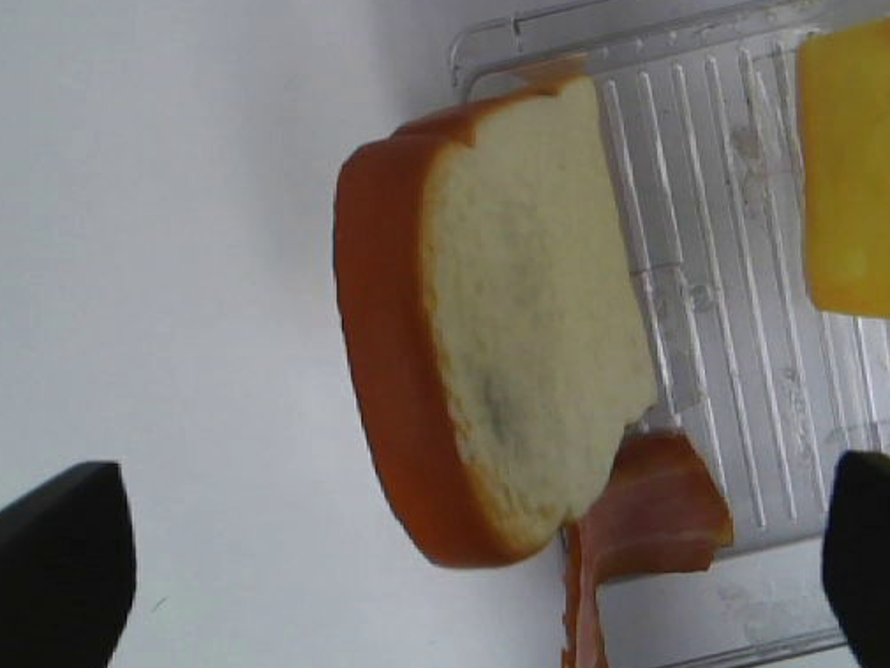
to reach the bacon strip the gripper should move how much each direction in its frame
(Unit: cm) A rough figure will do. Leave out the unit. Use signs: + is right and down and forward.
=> (6, 11, 15)
